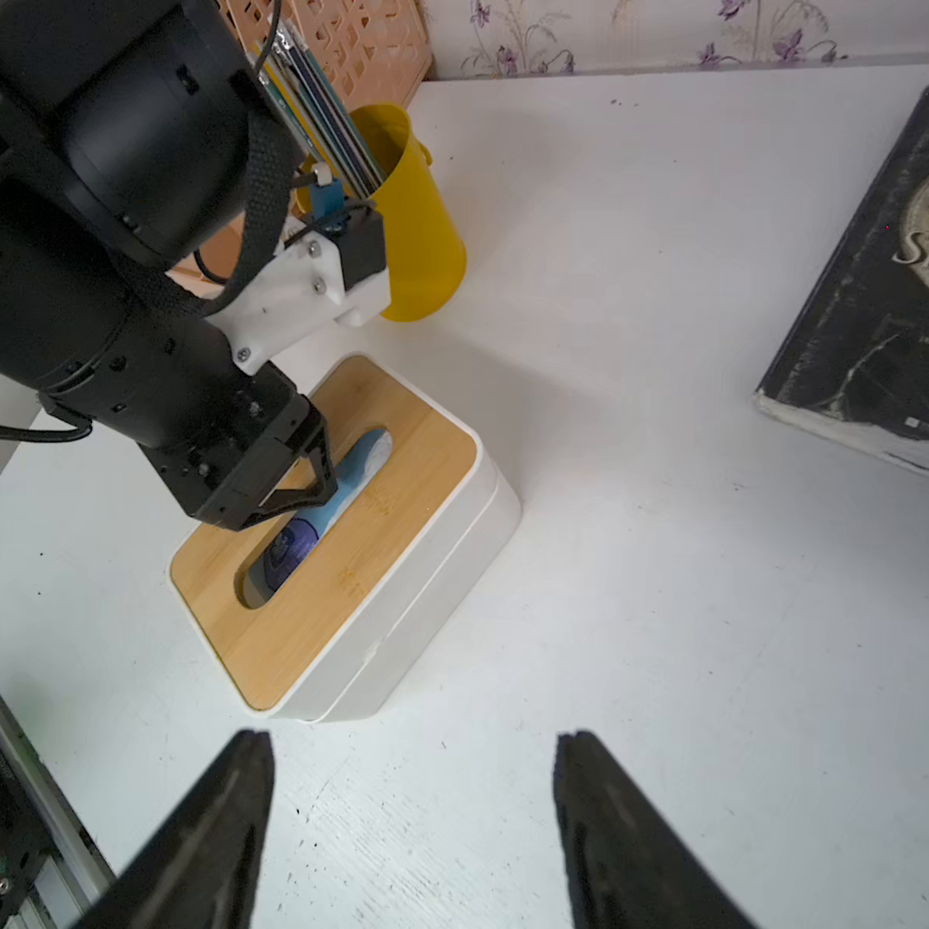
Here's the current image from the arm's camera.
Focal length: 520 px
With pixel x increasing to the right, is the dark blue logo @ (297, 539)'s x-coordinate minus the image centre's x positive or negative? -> negative
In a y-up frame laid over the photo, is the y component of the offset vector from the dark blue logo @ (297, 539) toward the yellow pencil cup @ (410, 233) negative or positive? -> positive
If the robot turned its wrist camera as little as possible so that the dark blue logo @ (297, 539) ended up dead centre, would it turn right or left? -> left
